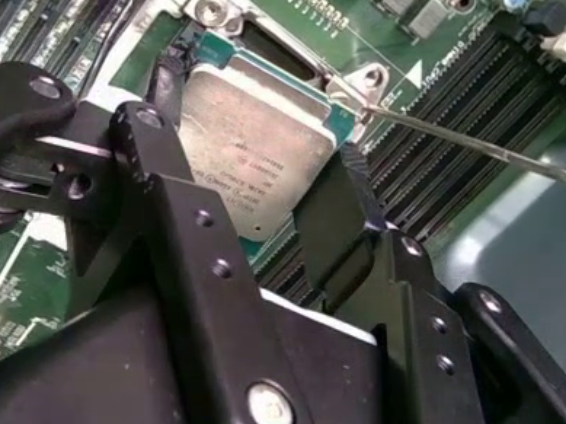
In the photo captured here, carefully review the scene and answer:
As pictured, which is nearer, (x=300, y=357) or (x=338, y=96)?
(x=300, y=357)

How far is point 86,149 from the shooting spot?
10.3 centimetres

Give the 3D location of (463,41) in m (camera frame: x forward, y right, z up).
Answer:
(0.171, 0.052, 0.050)

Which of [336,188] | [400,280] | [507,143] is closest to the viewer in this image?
[400,280]

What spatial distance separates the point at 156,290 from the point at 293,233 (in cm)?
11.4

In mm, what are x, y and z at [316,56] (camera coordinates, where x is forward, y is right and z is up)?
(164, 9, 44)

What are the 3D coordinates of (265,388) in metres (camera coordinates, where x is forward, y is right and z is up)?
(0.067, -0.002, -0.020)

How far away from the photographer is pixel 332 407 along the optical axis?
3.16 inches

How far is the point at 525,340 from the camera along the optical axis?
11.7 centimetres

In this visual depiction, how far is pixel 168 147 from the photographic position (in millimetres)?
105

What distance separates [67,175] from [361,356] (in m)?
0.060

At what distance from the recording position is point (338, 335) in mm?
94

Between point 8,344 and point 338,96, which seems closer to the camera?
point 338,96

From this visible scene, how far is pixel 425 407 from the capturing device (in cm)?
8.2

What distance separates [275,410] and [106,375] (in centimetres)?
1.9

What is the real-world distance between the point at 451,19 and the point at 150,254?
12.1cm

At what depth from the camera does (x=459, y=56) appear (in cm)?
17.3

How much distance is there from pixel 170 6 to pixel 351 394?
0.359 ft

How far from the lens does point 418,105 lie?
0.586ft

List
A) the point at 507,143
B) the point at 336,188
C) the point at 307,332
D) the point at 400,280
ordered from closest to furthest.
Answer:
the point at 307,332 < the point at 400,280 < the point at 336,188 < the point at 507,143

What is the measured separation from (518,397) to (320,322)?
0.040 metres

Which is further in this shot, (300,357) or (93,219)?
(93,219)

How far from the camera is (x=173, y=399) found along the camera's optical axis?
6.7 cm
